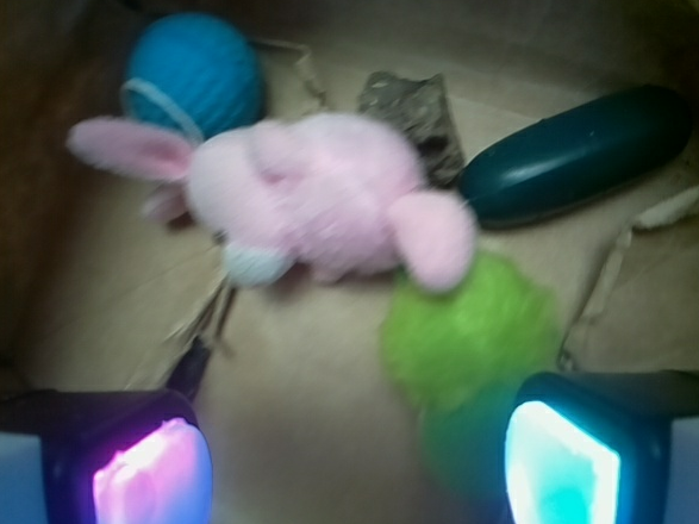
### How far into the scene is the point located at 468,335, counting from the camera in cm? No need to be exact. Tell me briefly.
9 cm from the camera.

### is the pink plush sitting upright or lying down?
It's lying down.

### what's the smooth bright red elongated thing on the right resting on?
The smooth elongated thing on the right is dark green, not red, and it's resting on the tan surface.

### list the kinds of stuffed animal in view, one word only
Bunny

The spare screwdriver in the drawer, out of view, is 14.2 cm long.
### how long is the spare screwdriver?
The spare screwdriver is 14.2 cm long.

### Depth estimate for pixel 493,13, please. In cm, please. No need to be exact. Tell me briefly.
Roughly 13 cm.

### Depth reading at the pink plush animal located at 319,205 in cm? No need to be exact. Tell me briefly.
It's about 9 cm away.

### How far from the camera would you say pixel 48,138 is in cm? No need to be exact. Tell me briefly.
It's 15 cm away.

